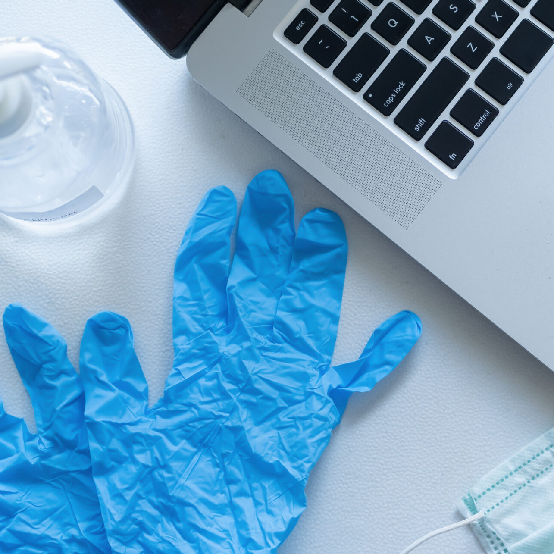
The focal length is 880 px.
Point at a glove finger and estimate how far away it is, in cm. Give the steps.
Position in the image: (260, 252)
Endpoints: (251, 330), (272, 171)
Size in the image = √((272 - 251)² + (330 - 171)²) = 160 px
True size ≈ 8.0 cm
Depth = focal length × true size / size in the image = 880 × 8.0 / 160 = 44.0 cm
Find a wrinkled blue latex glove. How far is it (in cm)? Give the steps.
Position in the image: (231, 381)
Endpoints: (148, 552), (314, 211)
Size in the image = √((314 - 148)² + (552 - 211)²) = 379 px
True size ≈ 18.8 cm
Depth = focal length × true size / size in the image = 880 × 18.8 / 379 = 43.7 cm
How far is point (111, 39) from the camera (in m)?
0.45
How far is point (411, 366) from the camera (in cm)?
44.5
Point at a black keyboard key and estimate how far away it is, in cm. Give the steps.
Position in the image: (431, 98)
Endpoints: (405, 132), (457, 66)
Size in the image = √((457 - 405)² + (132 - 66)²) = 84 px
True size ≈ 3.8 cm
Depth = focal length × true size / size in the image = 880 × 3.8 / 84 = 39.8 cm
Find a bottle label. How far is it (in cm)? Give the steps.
Position in the image: (61, 210)
Endpoints: (0, 212), (103, 196)
Size in the image = √((103 - 0)² + (212 - 196)²) = 104 px
True size ≈ 5.1 cm
Depth = focal length × true size / size in the image = 880 × 5.1 / 104 = 43.2 cm
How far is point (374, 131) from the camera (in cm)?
40.2
